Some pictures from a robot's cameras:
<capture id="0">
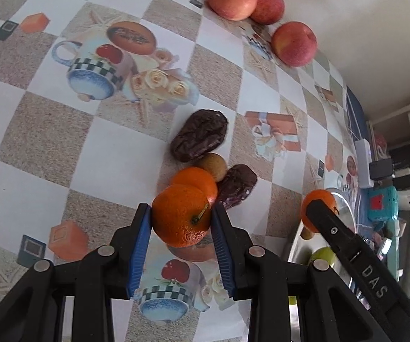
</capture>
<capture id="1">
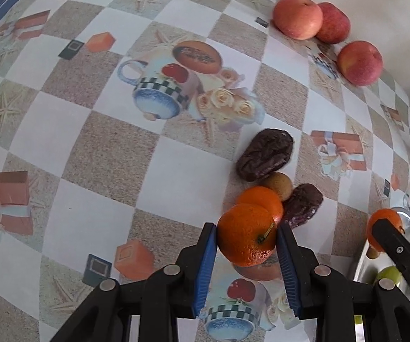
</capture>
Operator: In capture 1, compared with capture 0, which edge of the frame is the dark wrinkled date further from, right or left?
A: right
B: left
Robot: B
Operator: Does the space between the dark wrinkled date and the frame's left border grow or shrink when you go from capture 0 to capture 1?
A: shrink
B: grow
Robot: B
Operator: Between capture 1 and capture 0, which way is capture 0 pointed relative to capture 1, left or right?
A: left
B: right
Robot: B
